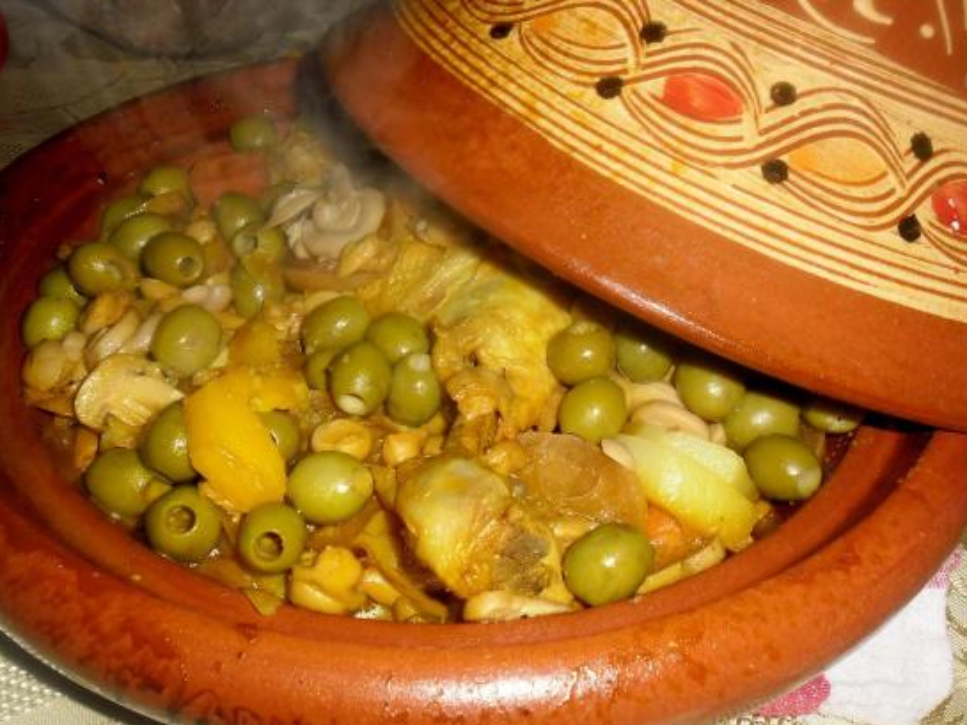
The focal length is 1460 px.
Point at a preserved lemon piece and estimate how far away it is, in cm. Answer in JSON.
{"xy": [233, 444], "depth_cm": 38.7}
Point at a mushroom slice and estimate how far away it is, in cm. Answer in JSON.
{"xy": [123, 392], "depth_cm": 41.3}
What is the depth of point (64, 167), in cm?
44.9
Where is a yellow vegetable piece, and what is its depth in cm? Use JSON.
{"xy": [692, 491], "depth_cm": 38.8}
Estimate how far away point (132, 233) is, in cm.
45.5
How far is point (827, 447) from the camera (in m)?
0.429
